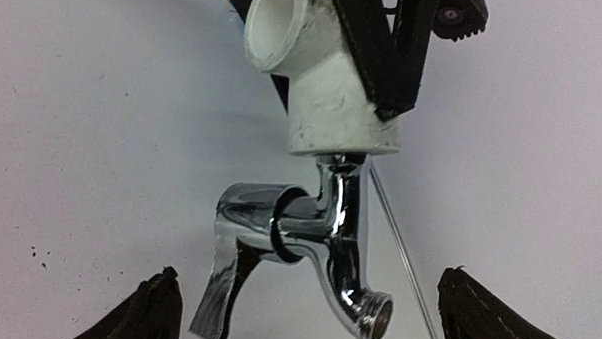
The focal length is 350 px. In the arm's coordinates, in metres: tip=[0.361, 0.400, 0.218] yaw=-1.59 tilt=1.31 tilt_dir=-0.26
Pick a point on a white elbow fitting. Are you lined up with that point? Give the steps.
White elbow fitting: at (296, 41)
Where the gripper would land if it went straight down: (128, 329)
Error right in the picture ≈ -0.037 m (measured in the arm's xy plane; from this camera angle, the point appears right of the landing spot)
Error up in the picture ≈ 0.054 m
Picture right, in the arm's axes = (cos(yaw), sin(yaw)) = (cos(-1.59), sin(-1.59)) = (-0.019, -1.000)
Picture up, in the arm's axes = (-sin(yaw), cos(yaw)) = (1.000, -0.019)
Move = error right * picture right + error up * picture up = -0.037 * (-0.019, -1.000) + 0.054 * (1.000, -0.019) = (0.055, 0.036) m
New position = tip + move = (0.361, 0.400) + (0.055, 0.036) = (0.416, 0.436) m
Length of the move = sqrt(0.055^2 + 0.036^2) = 0.066 m
Lined up (within 0.02 m)? 0.066 >= 0.02, so no
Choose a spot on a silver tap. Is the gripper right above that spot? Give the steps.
Silver tap: at (265, 221)
Where the gripper would land if it went straight down: (128, 329)
Error right in the picture ≈ -0.013 m (measured in the arm's xy plane; from this camera angle, the point appears right of the landing spot)
Error up in the picture ≈ 0.024 m
Picture right, in the arm's axes = (cos(yaw), sin(yaw)) = (cos(-1.59), sin(-1.59)) = (-0.019, -1.000)
Picture up, in the arm's axes = (-sin(yaw), cos(yaw)) = (1.000, -0.019)
Move = error right * picture right + error up * picture up = -0.013 * (-0.019, -1.000) + 0.024 * (1.000, -0.019) = (0.024, 0.013) m
New position = tip + move = (0.361, 0.400) + (0.024, 0.013) = (0.385, 0.413) m
Length of the move = sqrt(0.024^2 + 0.013^2) = 0.027 m
Lined up (within 0.02 m)? 0.027 >= 0.02, so no
